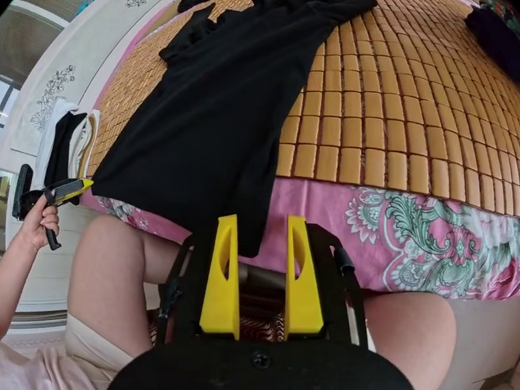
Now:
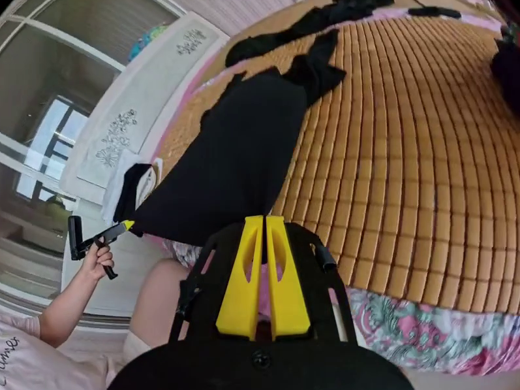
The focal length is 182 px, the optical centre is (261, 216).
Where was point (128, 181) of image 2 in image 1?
[60, 132]
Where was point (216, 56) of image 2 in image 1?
[168, 8]
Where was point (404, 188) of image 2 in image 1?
[400, 81]
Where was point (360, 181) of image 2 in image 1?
[348, 73]
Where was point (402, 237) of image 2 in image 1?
[411, 125]
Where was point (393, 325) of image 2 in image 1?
[425, 233]
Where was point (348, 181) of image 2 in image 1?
[334, 74]
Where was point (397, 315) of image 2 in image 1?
[426, 219]
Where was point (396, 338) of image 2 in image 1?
[430, 251]
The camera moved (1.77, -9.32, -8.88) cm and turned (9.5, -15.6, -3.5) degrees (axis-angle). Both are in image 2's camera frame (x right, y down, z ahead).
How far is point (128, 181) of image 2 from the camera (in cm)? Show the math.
Same point in image 1: (60, 132)
Lens distortion: too large to triangulate
Depth ≈ 63.2 cm
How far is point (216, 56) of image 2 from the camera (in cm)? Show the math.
Same point in image 1: (168, 8)
Lens distortion: too large to triangulate
Depth ≈ 120.7 cm
